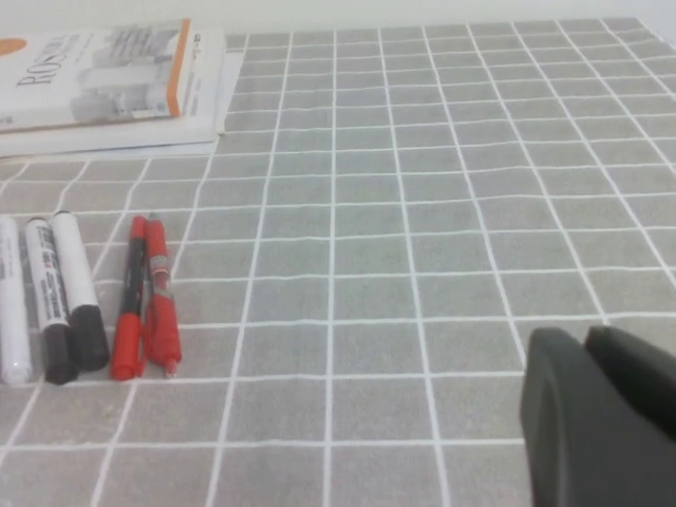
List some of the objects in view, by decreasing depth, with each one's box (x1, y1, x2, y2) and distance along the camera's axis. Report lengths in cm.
- book: [0, 19, 192, 133]; 53.3 cm
- book: [0, 29, 242, 157]; 53.1 cm
- white marker: [25, 219, 78, 384]; 34.1 cm
- red pen: [146, 213, 182, 377]; 32.2 cm
- white marker: [51, 211, 110, 371]; 31.7 cm
- red pen: [111, 217, 147, 381]; 31.3 cm

